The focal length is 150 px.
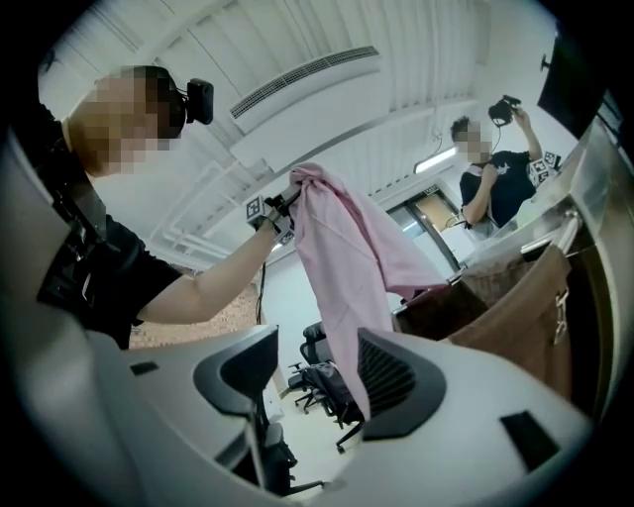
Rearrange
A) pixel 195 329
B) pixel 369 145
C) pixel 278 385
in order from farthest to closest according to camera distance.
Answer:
pixel 278 385
pixel 369 145
pixel 195 329

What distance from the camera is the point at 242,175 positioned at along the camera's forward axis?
1.612 metres

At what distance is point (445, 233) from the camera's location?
2583 millimetres

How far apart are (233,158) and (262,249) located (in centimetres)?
138.0

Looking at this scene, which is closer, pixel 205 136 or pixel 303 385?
pixel 205 136

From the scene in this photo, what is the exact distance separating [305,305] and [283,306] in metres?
0.485

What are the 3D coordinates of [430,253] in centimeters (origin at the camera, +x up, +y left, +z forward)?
(-1.9, -234.5, 261.9)

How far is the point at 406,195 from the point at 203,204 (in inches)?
151.95

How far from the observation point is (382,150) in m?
2.003

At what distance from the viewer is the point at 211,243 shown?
6.635 feet

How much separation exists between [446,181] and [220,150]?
4264mm

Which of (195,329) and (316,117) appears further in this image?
(195,329)

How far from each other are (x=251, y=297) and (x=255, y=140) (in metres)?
2.848

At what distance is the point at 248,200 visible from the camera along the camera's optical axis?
67.72 inches

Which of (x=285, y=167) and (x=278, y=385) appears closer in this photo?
(x=285, y=167)

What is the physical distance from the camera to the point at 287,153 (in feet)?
4.294

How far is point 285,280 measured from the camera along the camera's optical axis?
313.3 cm

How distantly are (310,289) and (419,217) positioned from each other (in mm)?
2863

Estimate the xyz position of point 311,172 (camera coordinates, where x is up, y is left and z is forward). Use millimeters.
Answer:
(201, 12, 351)

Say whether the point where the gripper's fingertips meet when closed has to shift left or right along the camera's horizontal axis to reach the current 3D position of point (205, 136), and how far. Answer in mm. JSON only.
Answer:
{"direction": "left", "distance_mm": 1080}

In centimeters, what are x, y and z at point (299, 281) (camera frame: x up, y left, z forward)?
(-61.5, 34.2, 302.9)

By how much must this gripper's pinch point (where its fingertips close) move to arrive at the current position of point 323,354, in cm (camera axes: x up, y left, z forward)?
(-96.4, -7.9, 120.6)

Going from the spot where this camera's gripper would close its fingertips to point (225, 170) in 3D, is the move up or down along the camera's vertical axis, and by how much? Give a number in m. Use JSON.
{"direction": "up", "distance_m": 0.827}

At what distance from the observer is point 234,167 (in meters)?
1.477

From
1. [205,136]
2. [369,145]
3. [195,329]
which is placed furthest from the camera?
[369,145]

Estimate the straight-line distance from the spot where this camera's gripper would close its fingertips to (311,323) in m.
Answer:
2.859

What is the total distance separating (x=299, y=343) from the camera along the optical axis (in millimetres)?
2575
